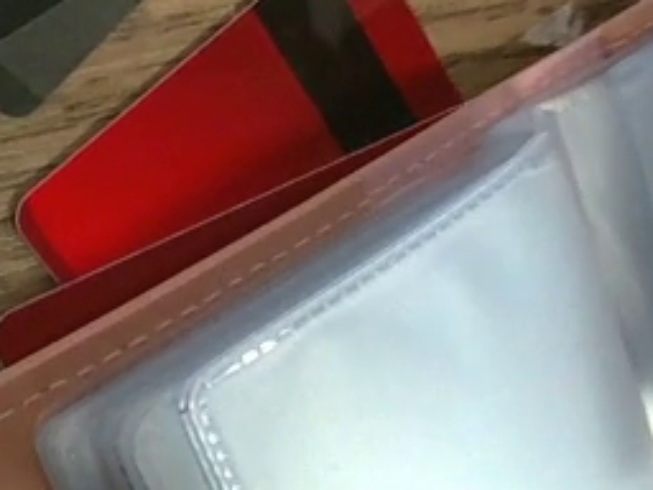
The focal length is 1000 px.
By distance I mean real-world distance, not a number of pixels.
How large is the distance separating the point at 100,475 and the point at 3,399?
1.2cm

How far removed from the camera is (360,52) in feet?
0.395

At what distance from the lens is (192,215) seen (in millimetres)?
109

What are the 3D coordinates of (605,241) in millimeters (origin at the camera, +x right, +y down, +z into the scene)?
(34, 0, 134)

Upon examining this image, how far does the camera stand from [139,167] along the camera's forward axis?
10.5 centimetres

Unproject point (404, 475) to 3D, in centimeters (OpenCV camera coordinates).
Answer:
(0.8, 2.4, 10.7)

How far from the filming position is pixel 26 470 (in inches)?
3.70

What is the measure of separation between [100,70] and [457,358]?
4.8cm

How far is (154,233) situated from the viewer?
0.349ft

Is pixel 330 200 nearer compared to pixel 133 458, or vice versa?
pixel 133 458

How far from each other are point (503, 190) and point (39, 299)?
5.1 centimetres

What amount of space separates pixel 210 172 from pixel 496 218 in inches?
1.21

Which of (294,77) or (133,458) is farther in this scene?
(294,77)

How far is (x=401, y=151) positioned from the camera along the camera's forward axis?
0.117 meters

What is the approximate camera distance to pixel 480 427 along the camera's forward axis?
0.112 meters

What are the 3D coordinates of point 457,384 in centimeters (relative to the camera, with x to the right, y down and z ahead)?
(1.4, 1.5, 11.0)

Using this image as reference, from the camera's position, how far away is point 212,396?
92mm

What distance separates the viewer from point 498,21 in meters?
0.133

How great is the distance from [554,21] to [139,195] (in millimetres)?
63
